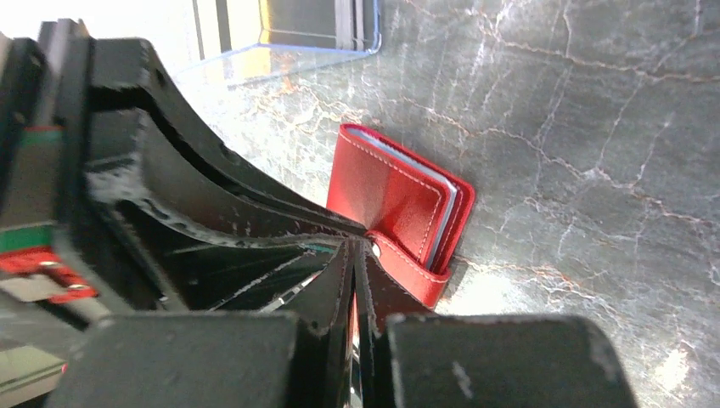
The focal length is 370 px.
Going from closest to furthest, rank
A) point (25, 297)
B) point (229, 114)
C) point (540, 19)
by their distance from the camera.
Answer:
point (25, 297), point (540, 19), point (229, 114)

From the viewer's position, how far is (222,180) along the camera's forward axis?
11.4 cm

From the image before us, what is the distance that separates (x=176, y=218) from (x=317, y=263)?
0.09 metres

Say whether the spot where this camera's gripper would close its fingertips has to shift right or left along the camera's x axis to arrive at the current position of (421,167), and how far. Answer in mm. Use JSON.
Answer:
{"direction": "right", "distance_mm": 28}

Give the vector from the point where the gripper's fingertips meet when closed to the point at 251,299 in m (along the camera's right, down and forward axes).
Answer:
(-0.043, 0.022, 0.001)

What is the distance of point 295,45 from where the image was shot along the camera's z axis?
0.484 ft

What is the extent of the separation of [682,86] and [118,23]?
71.5 cm

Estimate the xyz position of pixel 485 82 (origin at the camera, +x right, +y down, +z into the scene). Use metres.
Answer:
(0.048, -0.046, 0.138)

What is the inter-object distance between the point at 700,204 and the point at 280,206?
4.96 inches

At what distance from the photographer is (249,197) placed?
122 millimetres

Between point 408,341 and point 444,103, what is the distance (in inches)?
5.39

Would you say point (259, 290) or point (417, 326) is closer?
point (417, 326)

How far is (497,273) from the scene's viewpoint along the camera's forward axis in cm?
15.0

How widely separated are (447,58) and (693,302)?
115mm

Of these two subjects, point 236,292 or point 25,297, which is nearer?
point 25,297

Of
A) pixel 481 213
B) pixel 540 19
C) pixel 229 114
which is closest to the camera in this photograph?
pixel 540 19

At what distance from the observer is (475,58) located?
0.458 feet

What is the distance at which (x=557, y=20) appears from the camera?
0.381ft

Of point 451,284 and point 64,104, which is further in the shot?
point 451,284

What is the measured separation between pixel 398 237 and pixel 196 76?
30.2cm

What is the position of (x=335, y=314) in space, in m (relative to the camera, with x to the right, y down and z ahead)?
(-0.005, 0.022, 0.075)

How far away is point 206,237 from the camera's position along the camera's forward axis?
0.09 meters

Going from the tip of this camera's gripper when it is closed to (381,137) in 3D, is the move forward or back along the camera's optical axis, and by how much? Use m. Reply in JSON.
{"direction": "forward", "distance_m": 0.031}

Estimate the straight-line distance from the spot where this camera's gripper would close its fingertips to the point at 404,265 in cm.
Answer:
2.8

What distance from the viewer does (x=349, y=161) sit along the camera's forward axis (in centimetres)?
18.2

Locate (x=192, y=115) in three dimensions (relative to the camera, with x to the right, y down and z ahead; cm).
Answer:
(-4.9, -2.7, 10.8)

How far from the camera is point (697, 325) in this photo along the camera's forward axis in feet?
0.34
